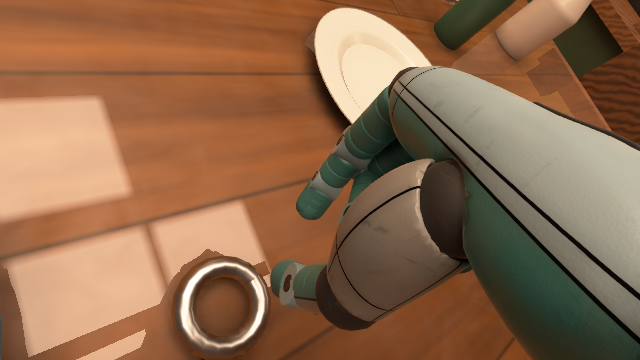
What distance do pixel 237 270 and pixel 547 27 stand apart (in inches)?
35.45

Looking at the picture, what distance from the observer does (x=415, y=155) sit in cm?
11.2

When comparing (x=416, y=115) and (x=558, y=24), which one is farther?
(x=558, y=24)

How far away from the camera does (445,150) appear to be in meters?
0.092

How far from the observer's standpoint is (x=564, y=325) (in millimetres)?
56

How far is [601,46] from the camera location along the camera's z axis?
178.1 centimetres

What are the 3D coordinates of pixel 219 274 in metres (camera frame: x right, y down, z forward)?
(-0.073, 0.068, 0.249)

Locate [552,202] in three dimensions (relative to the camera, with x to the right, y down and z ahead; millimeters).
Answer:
(42, 4, 62)

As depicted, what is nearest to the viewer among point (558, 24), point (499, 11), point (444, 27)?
point (499, 11)

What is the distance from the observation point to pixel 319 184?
0.661ft

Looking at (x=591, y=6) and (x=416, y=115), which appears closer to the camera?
(x=416, y=115)

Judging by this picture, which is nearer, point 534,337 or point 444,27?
point 534,337

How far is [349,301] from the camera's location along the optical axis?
11.1 cm

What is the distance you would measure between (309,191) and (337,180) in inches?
0.81

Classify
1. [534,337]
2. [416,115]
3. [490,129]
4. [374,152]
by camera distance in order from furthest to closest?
[374,152], [416,115], [490,129], [534,337]

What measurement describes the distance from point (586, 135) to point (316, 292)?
0.307 feet

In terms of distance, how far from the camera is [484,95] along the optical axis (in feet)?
0.310

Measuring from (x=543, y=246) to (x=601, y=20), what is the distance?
235.5 cm

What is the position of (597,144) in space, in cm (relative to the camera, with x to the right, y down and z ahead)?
(5.5, -0.7, 6.8)

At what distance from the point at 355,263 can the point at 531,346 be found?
47 mm

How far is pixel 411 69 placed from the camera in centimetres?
14.0

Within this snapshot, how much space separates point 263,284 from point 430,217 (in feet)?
0.662

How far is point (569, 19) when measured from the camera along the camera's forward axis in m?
0.773
